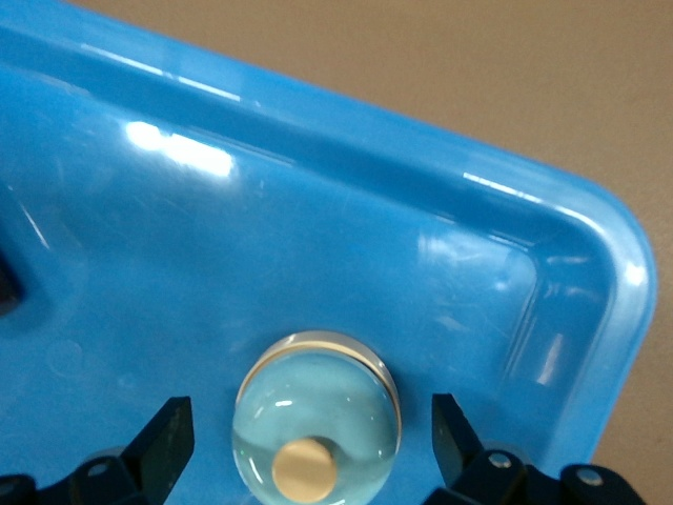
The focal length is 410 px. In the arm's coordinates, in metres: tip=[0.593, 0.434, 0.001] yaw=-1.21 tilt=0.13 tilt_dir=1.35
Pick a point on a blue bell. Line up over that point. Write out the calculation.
Blue bell: at (317, 416)
Where the gripper would land: (312, 402)
Gap right in the picture ≈ 0.007 m
Gap up in the picture ≈ 0.011 m, ignoring height (the point only appears below the landing spot because of the viewpoint)
Picture right, in the arm's axes = (cos(yaw), sin(yaw)) = (cos(-1.21), sin(-1.21)) = (0.353, -0.936)
Picture up, in the arm's axes = (-sin(yaw), cos(yaw)) = (0.936, 0.353)
Move = gap right * picture right + gap up * picture up = 0.007 * (0.353, -0.936) + 0.011 * (0.936, 0.353) = (0.013, -0.003) m
Target = tip + move = (0.593, 0.434) + (0.013, -0.003) = (0.606, 0.431) m
Length of the move = sqrt(0.013^2 + (-0.003)^2) = 0.013 m
Lined up to begin with (within 0.02 m)? 0.013 < 0.02, so yes
